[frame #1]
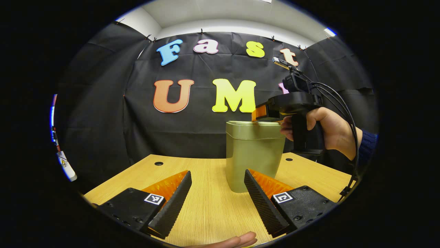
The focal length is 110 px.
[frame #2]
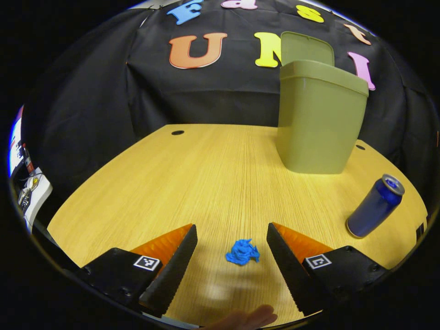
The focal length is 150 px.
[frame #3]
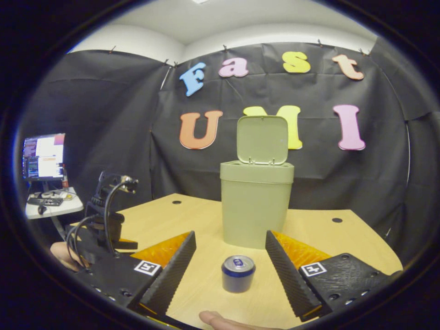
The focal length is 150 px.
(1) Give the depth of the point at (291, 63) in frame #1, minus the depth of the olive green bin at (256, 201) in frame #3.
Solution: 36.0 cm.
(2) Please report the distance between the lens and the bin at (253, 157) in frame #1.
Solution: 28.8 cm.
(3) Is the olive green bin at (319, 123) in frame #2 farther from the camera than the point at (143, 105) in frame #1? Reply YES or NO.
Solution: NO.
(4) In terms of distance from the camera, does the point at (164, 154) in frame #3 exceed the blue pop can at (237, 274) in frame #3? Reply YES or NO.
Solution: YES.
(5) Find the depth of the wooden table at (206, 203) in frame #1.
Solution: 25.7 cm.
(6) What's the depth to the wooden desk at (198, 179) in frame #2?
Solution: 28.7 cm.
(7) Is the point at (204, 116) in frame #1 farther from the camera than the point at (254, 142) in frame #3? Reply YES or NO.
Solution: YES.
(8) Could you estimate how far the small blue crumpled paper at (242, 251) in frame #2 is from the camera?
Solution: 14.0 cm.
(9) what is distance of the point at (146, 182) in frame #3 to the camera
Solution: 104.9 cm.
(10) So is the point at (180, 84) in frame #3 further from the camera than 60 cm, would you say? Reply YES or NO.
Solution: YES.
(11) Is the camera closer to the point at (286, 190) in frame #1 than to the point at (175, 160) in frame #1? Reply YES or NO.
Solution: YES.
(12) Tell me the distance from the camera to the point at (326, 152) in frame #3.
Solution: 63.0 cm.
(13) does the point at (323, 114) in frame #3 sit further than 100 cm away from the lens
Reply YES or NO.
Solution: NO.
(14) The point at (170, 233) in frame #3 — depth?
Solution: 48.9 cm.
